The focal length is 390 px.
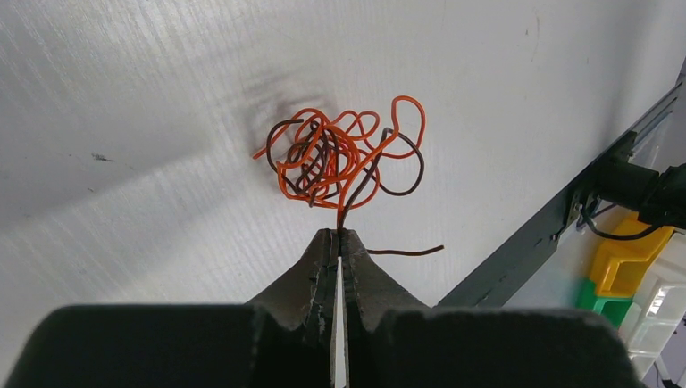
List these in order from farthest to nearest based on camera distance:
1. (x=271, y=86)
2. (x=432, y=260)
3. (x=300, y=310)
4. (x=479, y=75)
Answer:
(x=432, y=260) > (x=479, y=75) > (x=271, y=86) > (x=300, y=310)

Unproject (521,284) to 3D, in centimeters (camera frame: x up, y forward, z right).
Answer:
(-12.9, 54.5, 25.2)

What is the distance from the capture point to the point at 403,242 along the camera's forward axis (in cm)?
30.6

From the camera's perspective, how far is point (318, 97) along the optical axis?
20.1 cm

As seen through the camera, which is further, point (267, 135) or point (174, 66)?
point (267, 135)

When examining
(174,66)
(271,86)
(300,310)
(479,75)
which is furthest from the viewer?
(479,75)

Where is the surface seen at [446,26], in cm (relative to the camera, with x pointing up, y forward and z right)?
(10.5, 24.0, 6.4)

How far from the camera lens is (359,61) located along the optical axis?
20.9 cm

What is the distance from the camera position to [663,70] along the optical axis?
1.870 feet

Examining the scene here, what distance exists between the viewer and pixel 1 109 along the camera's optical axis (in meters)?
0.125

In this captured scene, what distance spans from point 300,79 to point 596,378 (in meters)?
0.180

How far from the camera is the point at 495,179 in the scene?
1.193ft

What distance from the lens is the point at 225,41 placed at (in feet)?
0.529

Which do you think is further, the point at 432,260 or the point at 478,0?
the point at 432,260

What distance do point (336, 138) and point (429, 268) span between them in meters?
0.199

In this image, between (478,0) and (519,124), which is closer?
(478,0)

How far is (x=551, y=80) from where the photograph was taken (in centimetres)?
35.6

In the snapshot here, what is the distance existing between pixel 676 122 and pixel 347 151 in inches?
33.08

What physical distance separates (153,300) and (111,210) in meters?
0.054

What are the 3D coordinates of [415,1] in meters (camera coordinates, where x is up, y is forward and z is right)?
(0.109, 0.217, 0.041)

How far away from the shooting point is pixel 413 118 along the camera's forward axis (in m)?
0.254

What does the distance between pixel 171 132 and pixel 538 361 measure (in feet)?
0.535

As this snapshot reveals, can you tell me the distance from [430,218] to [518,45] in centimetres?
15.3
